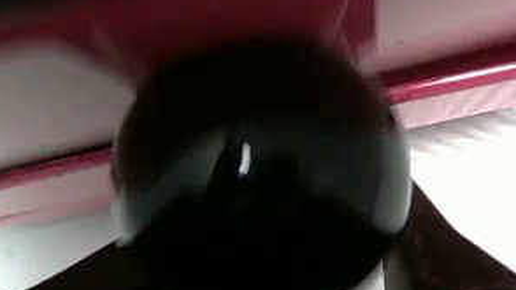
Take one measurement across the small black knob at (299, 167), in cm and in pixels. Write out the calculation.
Real size ≈ 3.4 cm
Edge pixels: (119, 209), (405, 144)
Apparent size = √((405 - 119)² + (209 - 144)²) = 293 px
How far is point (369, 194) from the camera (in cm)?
7.7
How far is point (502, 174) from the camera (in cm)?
22.1
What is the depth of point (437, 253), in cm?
9.6
